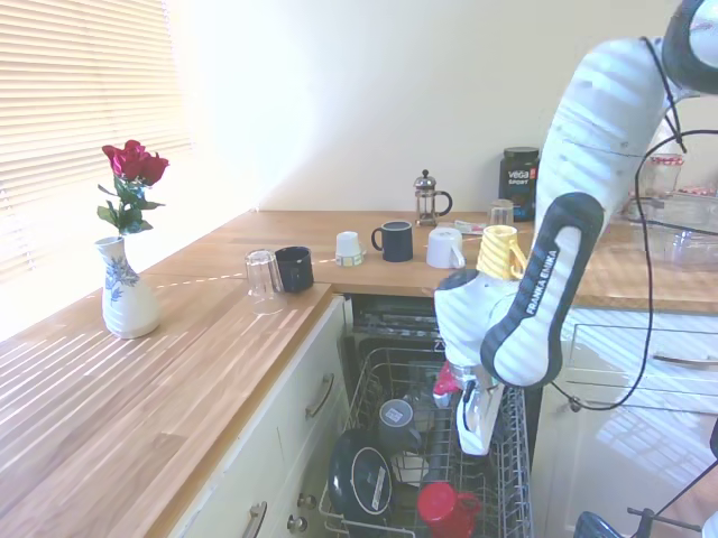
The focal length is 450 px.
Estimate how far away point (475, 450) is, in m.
0.660
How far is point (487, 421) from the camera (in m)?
0.684
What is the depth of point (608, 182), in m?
0.501
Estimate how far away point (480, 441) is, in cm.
65.1
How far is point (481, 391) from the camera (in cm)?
68.7
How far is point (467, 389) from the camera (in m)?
0.673
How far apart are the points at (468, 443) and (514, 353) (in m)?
0.194
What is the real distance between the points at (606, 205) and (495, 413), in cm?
38.4
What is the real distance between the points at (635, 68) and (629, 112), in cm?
4.2
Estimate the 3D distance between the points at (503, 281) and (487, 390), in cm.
17.7
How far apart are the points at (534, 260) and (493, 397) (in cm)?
29.8
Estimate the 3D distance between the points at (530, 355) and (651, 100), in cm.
30.8
